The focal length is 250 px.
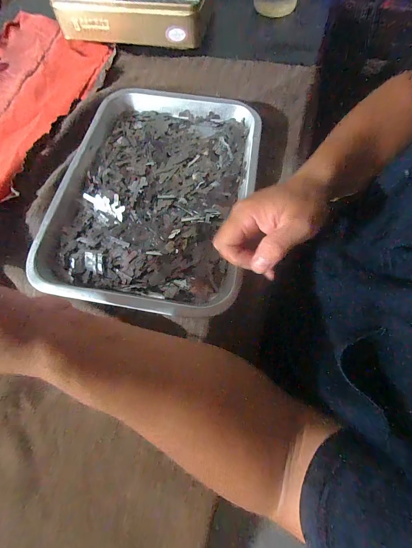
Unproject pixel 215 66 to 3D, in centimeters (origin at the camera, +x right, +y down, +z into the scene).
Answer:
(1.8, -40.4, 45.5)

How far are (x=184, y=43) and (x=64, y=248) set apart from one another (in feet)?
1.52

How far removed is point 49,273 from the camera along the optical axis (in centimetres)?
31.3

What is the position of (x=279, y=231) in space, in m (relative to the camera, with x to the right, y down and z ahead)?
(0.064, -0.038, 0.212)

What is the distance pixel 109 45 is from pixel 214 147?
360mm

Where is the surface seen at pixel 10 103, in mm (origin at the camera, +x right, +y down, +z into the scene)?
(-363, -321, 450)

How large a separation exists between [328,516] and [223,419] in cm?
8.7

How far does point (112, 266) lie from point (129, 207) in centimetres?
8.8

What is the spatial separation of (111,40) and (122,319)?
0.56 meters

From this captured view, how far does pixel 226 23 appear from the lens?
0.56 metres

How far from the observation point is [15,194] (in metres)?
0.37

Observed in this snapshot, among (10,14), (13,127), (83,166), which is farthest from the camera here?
(10,14)

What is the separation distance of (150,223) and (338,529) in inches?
13.06

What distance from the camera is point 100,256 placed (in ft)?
1.07

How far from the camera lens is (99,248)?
332mm

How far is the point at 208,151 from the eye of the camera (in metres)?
0.39

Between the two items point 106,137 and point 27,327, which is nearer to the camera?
point 27,327

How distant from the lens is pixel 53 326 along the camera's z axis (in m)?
0.20

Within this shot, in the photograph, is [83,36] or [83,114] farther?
[83,36]

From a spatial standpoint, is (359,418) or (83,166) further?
(83,166)

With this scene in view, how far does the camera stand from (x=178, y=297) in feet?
1.03

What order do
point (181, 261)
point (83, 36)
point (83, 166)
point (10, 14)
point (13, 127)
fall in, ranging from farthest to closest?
point (10, 14) > point (83, 36) > point (13, 127) > point (83, 166) > point (181, 261)

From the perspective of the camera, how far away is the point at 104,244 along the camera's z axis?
1.095 ft
